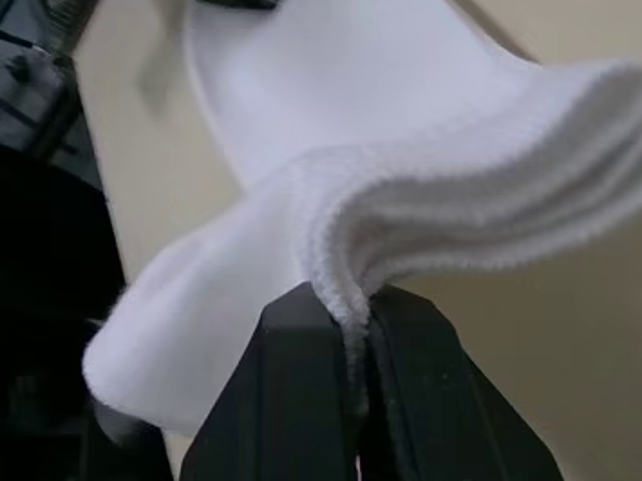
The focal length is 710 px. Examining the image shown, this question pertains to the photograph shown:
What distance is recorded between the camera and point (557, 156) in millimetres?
96

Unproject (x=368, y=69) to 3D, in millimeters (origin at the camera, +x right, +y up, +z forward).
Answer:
(12, 44, 184)

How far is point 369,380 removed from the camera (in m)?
0.076

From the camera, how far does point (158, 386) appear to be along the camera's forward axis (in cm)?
11.5

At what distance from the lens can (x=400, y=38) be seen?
176mm

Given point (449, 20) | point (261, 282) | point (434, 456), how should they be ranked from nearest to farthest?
point (434, 456), point (261, 282), point (449, 20)

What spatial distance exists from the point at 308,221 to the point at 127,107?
0.228 metres

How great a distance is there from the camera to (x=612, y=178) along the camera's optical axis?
101 mm

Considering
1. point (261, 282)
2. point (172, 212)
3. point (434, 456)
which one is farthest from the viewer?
point (172, 212)

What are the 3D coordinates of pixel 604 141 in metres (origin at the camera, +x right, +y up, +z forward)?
(0.039, 0.014, 0.099)

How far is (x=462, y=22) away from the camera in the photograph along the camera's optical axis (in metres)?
0.166

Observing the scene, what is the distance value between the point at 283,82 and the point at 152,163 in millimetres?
84

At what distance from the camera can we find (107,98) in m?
0.309

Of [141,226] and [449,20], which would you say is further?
[141,226]

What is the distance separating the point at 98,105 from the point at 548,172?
10.17 inches

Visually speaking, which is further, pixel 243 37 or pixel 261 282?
pixel 243 37

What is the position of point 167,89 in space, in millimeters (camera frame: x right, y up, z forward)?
(-61, 60, 275)

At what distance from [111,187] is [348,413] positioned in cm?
23.9

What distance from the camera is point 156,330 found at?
11.2 centimetres

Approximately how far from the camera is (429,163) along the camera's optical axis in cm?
9.0

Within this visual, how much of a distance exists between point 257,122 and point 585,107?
12.7cm

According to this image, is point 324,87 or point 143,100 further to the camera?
point 143,100
